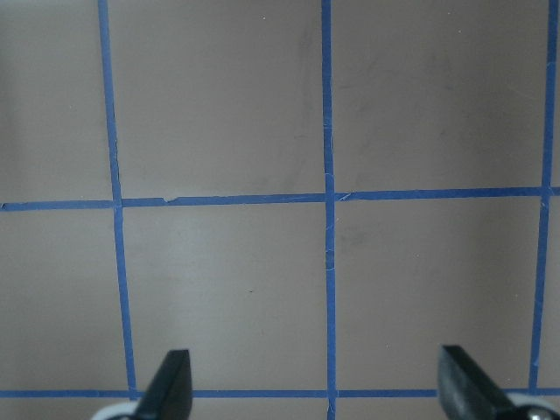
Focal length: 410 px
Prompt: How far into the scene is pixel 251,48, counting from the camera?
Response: 0.44 m.

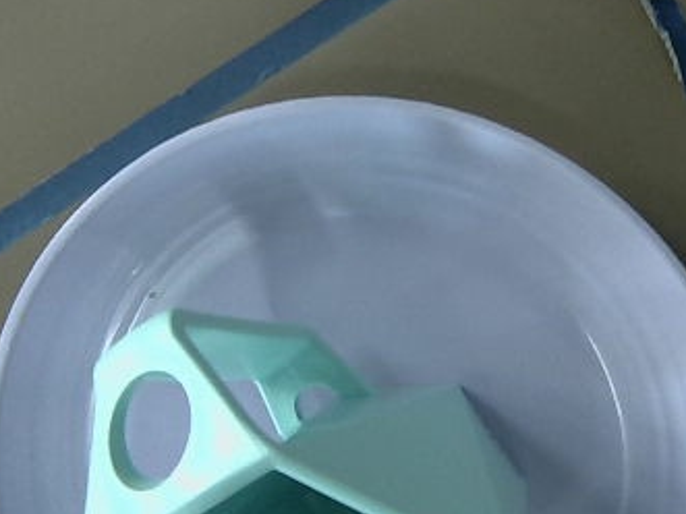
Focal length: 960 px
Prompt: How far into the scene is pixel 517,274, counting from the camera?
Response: 0.25 m.

